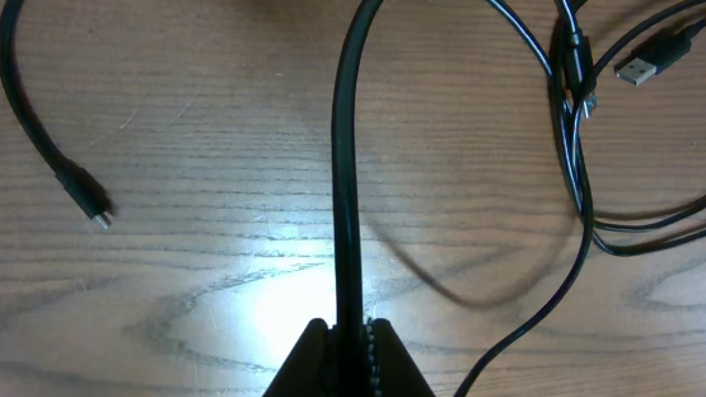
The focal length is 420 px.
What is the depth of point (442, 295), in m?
0.25
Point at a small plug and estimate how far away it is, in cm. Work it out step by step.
Pixel: (665, 48)
Opposite edges: (623, 79), (684, 34)
Apparent span = sqrt((684 - 623)**2 + (79 - 34)**2) = 76 px
Real span ~ 3.9 cm
Distance from the camera = focal length * real span / apparent span = 420 * 3.9 / 76 = 21.6 cm
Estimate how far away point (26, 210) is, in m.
0.19
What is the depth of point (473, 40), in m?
0.20
